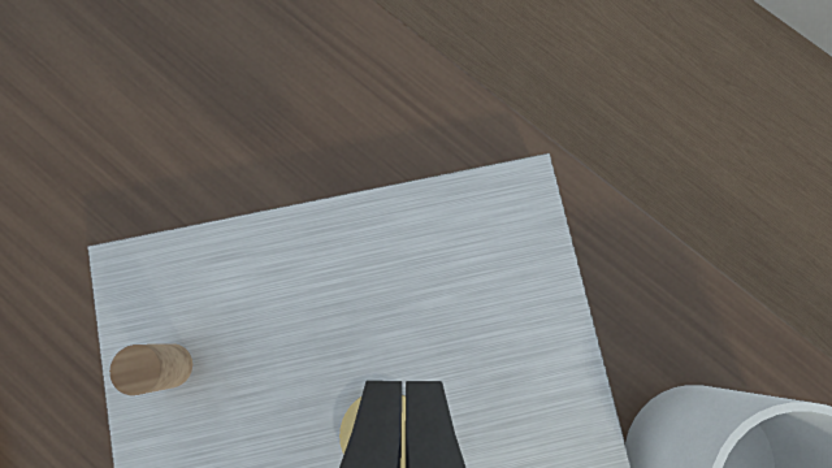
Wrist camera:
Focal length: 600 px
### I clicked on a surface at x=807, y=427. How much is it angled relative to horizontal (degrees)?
90 deg

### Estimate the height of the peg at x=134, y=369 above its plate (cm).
3 cm

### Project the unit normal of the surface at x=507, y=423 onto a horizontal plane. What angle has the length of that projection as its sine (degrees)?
0 deg

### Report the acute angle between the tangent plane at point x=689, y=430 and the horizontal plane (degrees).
90 deg

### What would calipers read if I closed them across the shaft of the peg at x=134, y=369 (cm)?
2 cm

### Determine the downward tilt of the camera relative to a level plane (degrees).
80 deg

